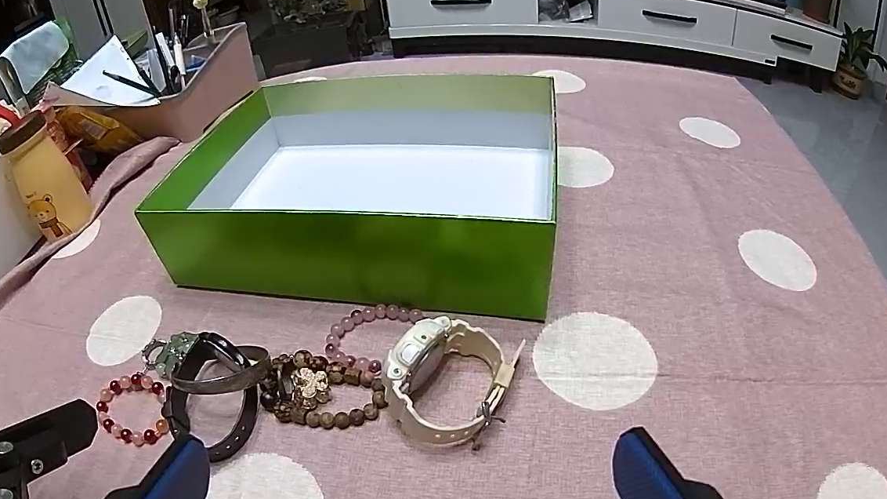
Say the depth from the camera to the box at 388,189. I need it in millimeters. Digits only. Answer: 392
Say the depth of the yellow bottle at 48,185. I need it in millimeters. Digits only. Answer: 387
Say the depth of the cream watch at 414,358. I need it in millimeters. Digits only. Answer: 227
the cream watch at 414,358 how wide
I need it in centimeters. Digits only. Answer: 5.9
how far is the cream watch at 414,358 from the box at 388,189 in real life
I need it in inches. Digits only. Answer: 8.0
